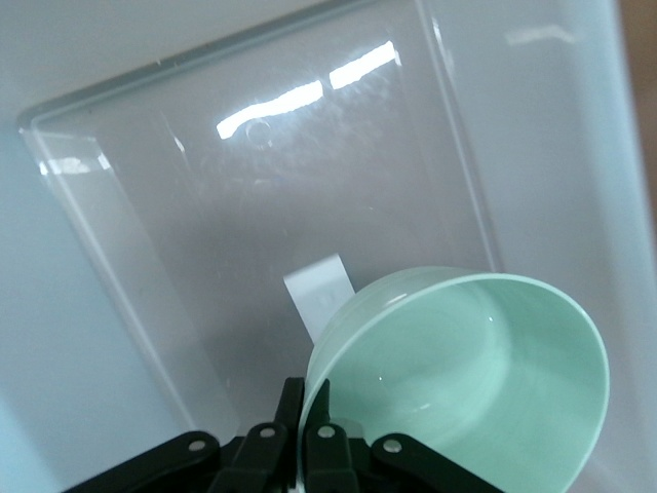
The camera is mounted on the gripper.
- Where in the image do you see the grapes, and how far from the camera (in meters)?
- I can't tell, because I don't see any grapes.
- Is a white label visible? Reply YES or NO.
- YES
